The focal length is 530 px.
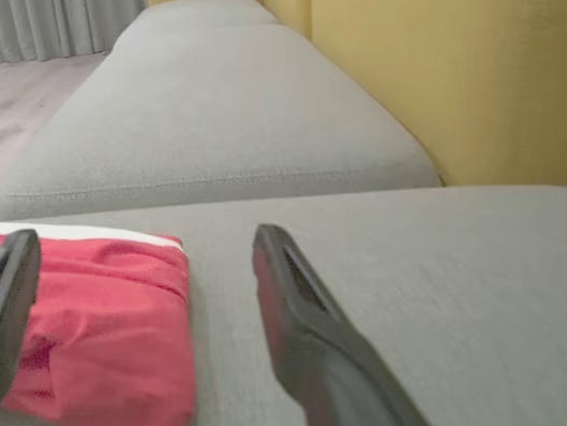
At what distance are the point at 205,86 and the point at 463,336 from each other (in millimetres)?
660

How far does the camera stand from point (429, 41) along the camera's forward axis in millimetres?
739

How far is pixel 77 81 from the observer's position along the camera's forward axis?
2658mm

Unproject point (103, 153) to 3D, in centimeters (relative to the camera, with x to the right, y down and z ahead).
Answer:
(-22.6, -7.6, 64.6)

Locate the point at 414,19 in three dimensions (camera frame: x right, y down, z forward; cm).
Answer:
(17.1, -26.2, 77.9)

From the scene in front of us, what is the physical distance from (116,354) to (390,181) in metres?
0.492

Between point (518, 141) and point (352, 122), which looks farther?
point (352, 122)

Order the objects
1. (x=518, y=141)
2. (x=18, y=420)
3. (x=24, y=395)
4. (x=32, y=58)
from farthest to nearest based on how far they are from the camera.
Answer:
(x=32, y=58)
(x=518, y=141)
(x=18, y=420)
(x=24, y=395)

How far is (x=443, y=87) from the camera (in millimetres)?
701

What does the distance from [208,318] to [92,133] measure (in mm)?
480

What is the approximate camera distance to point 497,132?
62.5 cm

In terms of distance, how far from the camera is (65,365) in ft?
0.661

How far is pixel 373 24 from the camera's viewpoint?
3.175 feet

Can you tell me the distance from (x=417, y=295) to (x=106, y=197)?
39.1 cm

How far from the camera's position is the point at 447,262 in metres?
0.376

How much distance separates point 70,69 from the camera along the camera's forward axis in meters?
3.013

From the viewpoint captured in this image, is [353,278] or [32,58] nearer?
[353,278]

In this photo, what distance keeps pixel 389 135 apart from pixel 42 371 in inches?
22.51

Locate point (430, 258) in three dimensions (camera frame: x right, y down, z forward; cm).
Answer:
(9.1, 2.9, 38.0)

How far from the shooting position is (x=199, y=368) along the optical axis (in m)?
0.272

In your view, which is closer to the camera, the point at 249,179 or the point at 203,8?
the point at 249,179

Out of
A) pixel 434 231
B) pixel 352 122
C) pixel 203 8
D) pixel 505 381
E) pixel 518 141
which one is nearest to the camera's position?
pixel 505 381

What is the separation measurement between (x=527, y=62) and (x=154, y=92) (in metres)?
0.512
